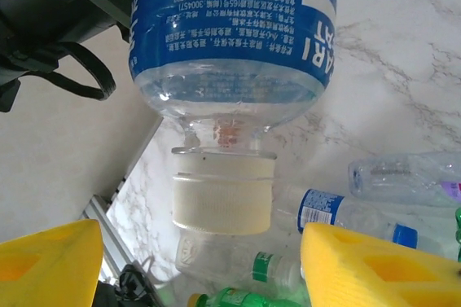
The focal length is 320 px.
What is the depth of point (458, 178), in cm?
29.7
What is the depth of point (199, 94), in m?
0.094
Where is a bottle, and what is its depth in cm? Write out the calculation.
Location: (400, 178)
Opposite edges: (404, 154), (404, 203)
Apparent size = 203 - 154 = 49 px
Real size ~ 5.3 cm
Distance from the camera = focal length * real size / apparent size = 320 * 5.3 / 49 = 34.6 cm
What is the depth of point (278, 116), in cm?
10.4
